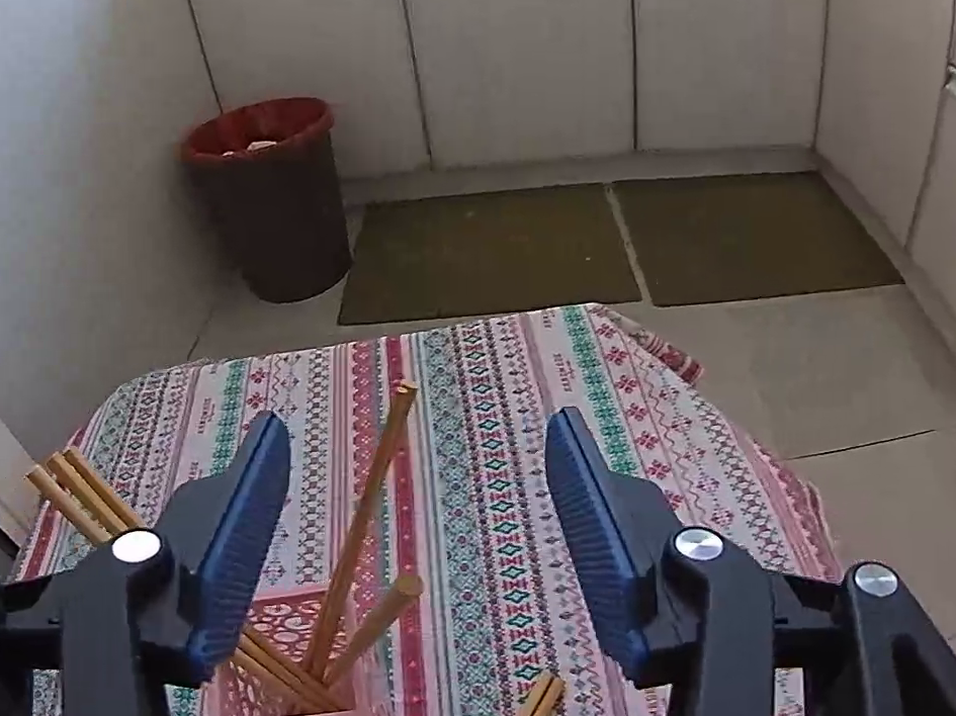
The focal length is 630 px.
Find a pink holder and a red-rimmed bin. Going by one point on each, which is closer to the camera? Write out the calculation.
Pink holder: pixel (241, 707), depth ~ 24.3 cm
Red-rimmed bin: pixel (258, 163), depth ~ 93.0 cm
Compare the depths: 24.3 < 93.0
Closer to the camera: pink holder
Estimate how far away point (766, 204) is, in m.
1.10
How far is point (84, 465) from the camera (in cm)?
25.9
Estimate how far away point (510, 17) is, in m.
1.03
